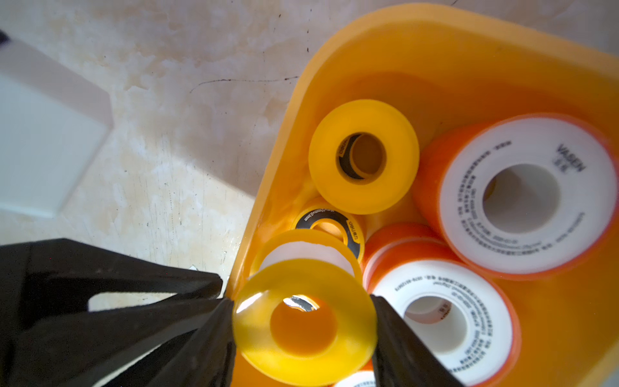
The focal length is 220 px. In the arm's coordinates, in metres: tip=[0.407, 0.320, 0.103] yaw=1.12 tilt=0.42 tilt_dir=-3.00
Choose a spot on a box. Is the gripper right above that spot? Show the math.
Box: at (436, 39)
Going straight down, the gripper lands at: (330, 239)
Gap right in the image ≈ 0.054 m
Gap up in the image ≈ 0.113 m
Image right, in the arm's axes = (cos(yaw), sin(yaw)) = (cos(1.12), sin(1.12)) = (0.436, 0.900)
Image up, in the arm's axes = (-sin(yaw), cos(yaw)) = (-0.900, 0.436)
Move = gap right × image right + gap up × image up = 0.054 × (0.436, 0.900) + 0.113 × (-0.900, 0.436) = (-0.078, 0.098) m
Target = tip + move = (0.407, 0.320) + (-0.078, 0.098) = (0.329, 0.418) m
Length of the move = √((-0.078)² + 0.098²) = 0.125 m
Lined up (within 0.02 m)? 0.125 ≥ 0.02, so no
